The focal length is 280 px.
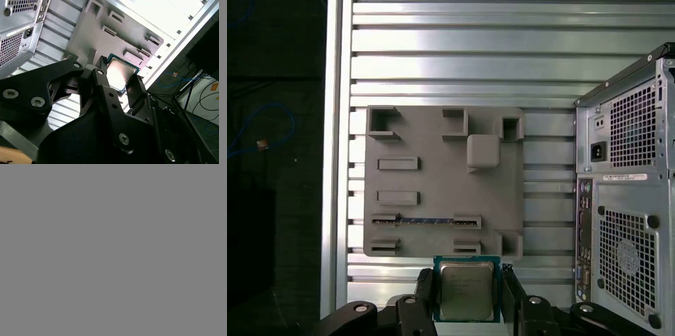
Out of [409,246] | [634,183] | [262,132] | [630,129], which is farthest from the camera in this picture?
[262,132]

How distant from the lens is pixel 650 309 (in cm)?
23.0

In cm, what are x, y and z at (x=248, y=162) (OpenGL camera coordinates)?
(-91.9, 3.8, -124.0)

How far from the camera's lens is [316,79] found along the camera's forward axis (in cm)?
125.0

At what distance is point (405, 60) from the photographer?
0.39 metres

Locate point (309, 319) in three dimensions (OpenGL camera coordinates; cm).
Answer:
(-62.8, -66.0, -121.8)

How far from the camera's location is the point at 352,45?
1.294ft

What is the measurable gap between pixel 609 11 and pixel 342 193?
0.46m

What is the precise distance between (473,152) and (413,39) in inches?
9.48

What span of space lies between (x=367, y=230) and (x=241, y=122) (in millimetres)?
1244

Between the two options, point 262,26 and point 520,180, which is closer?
point 520,180

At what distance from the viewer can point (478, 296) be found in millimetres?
152

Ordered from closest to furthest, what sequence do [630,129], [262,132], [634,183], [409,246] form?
[634,183], [630,129], [409,246], [262,132]

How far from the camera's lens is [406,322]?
0.09 m

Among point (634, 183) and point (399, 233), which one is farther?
point (399, 233)

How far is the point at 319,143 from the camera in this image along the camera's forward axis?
4.077 ft

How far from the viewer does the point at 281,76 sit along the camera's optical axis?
1258mm

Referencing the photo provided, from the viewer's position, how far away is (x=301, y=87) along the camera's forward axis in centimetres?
125.4

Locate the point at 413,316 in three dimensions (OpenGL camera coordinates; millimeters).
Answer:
(-13, -50, -95)

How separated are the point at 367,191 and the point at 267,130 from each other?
114.7 cm

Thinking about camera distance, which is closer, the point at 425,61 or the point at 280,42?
the point at 425,61

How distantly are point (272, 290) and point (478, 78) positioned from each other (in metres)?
1.35

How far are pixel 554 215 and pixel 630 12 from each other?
0.31 metres
